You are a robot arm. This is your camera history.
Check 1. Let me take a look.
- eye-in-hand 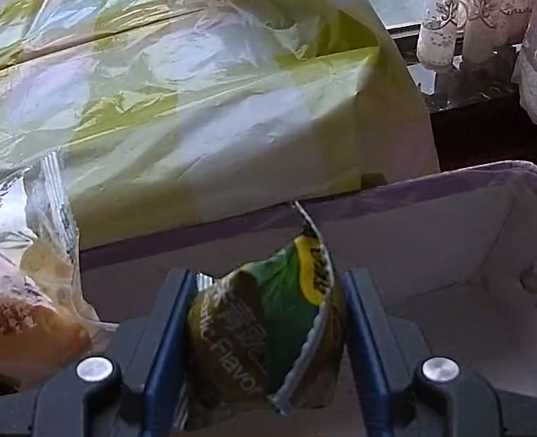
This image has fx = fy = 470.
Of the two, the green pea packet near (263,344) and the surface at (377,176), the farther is the surface at (377,176).
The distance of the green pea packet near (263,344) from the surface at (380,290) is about 0.195 meters.
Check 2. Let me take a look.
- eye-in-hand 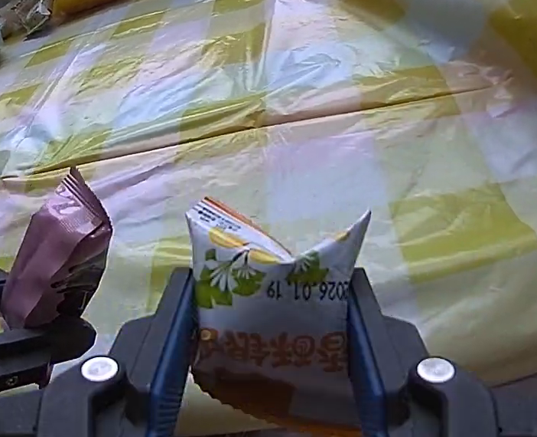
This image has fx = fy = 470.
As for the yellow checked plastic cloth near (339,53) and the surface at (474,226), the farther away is the yellow checked plastic cloth near (339,53).
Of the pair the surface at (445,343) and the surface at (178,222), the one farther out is the surface at (178,222).
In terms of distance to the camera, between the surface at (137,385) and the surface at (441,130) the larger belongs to the surface at (441,130).
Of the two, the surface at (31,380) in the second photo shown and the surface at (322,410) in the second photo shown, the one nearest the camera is the surface at (322,410) in the second photo shown.
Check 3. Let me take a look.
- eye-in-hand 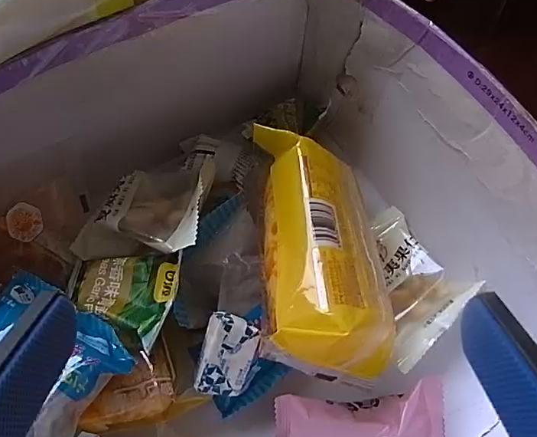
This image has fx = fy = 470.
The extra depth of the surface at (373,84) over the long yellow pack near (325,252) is 0.042 meters.
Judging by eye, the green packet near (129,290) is 0.201 meters from the camera.
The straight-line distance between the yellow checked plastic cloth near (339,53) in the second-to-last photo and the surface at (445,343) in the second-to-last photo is 0.221 meters.
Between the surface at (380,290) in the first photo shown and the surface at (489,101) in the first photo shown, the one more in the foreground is the surface at (380,290) in the first photo shown.
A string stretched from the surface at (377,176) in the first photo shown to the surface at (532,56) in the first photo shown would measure 0.833 meters.
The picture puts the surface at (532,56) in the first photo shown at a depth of 0.813 meters.
